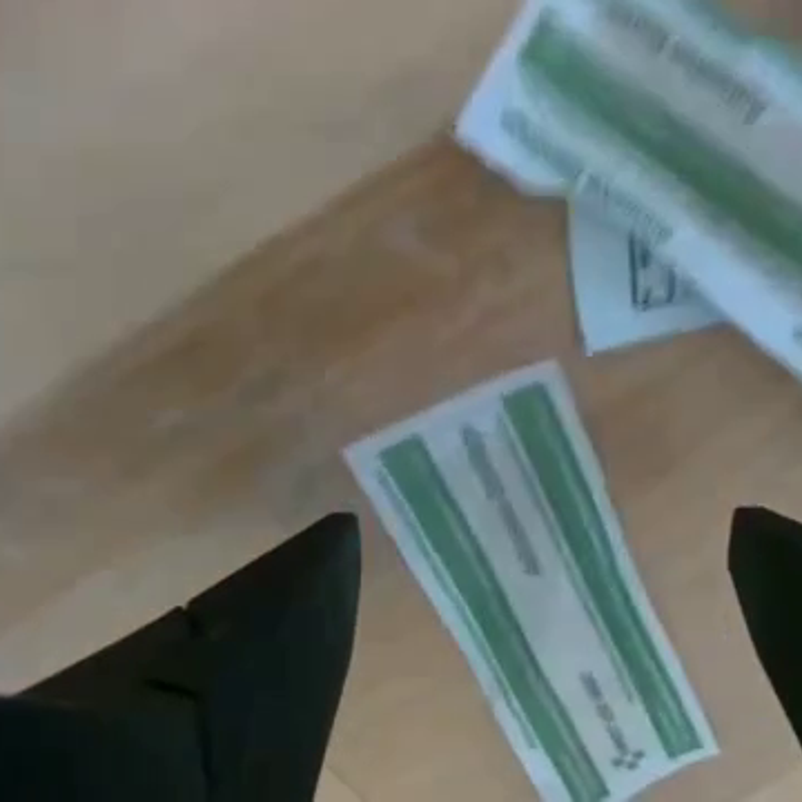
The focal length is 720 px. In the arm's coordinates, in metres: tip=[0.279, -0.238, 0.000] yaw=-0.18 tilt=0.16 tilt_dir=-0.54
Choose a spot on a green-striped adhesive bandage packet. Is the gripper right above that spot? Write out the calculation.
Green-striped adhesive bandage packet: at (480, 475)
Spot straight below the gripper: (540, 533)
Gap right in the picture ≈ -0.009 m
Gap up in the picture ≈ 0.012 m
Picture right, in the arm's axes = (cos(yaw), sin(yaw)) = (cos(-0.18), sin(-0.18)) = (0.984, -0.179)
Picture up, in the arm's axes = (-sin(yaw), cos(yaw)) = (0.179, 0.984)
Move = gap right * picture right + gap up * picture up = -0.009 * (0.984, -0.179) + 0.012 * (0.179, 0.984) = (-0.007, 0.013) m
Goal = tip + move = (0.279, -0.238) + (-0.007, 0.013) = (0.272, -0.225) m
Distance to move = sqrt((-0.007)^2 + 0.013^2) = 0.015 m
Lined up (within 0.02 m)? 0.015 < 0.02, so yes
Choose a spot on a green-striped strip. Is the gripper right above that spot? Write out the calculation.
Green-striped strip: at (529, 404)
Spot straight below the gripper: (540, 533)
Gap right in the picture ≈ -0.003 m
Gap up in the picture ≈ 0.022 m
Picture right, in the arm's axes = (cos(yaw), sin(yaw)) = (cos(-0.18), sin(-0.18)) = (0.984, -0.179)
Picture up, in the arm's axes = (-sin(yaw), cos(yaw)) = (0.179, 0.984)
Move = gap right * picture right + gap up * picture up = -0.003 * (0.984, -0.179) + 0.022 * (0.179, 0.984) = (0.001, 0.022) m
Goal = tip + move = (0.279, -0.238) + (0.001, 0.022) = (0.280, -0.216) m
Distance to move = sqrt(0.001^2 + 0.022^2) = 0.022 m
Lined up (within 0.02 m)? 0.022 >= 0.02, so no
